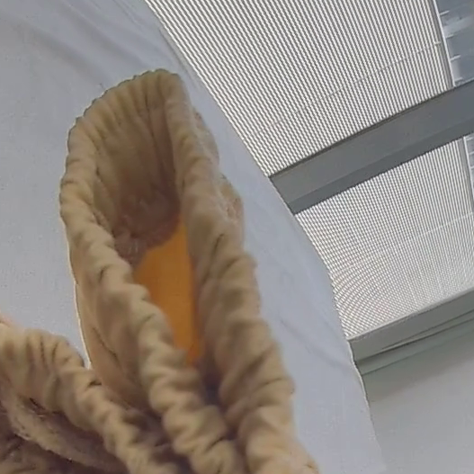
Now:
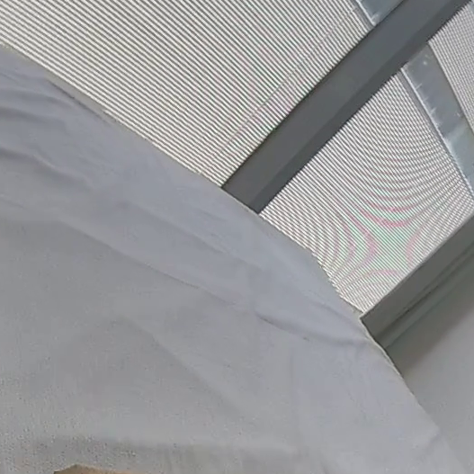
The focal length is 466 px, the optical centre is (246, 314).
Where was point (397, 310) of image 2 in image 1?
[379, 347]
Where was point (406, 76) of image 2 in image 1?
[465, 139]
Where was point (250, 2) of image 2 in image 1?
[359, 23]
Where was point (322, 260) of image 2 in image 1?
[330, 277]
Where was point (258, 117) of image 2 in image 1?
[324, 128]
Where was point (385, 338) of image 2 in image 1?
[362, 368]
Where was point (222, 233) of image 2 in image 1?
[265, 228]
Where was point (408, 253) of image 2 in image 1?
[409, 298]
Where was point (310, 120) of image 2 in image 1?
[370, 149]
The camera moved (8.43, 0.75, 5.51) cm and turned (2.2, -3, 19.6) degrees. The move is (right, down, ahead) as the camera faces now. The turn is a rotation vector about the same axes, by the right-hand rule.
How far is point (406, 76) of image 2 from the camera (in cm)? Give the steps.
In image 1: (465, 139)
Lens distortion: too large to triangulate
Depth by eye ≈ 142.9 cm
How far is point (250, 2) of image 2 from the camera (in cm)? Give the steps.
In image 1: (359, 23)
Lens distortion: too large to triangulate
Depth by eye ≈ 114.3 cm
